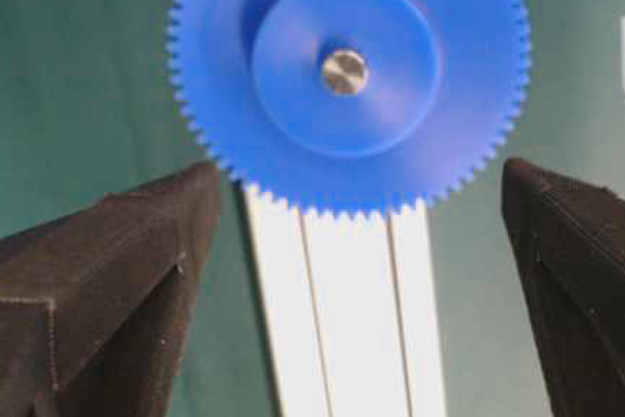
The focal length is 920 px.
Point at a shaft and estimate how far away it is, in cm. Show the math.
Position in the image: (344, 72)
Edge pixels: (322, 72), (367, 72)
Size in pixels = 367 - 322 = 45 px
True size ~ 1.0 cm
Depth = focal length * true size / size in pixels = 920 * 1.0 / 45 = 20.4 cm
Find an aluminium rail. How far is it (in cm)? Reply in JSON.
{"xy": [354, 348], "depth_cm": 36.6}
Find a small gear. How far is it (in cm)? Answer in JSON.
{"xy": [350, 42], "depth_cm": 21.2}
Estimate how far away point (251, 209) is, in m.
0.345
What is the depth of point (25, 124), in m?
0.356
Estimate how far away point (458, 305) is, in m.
0.375
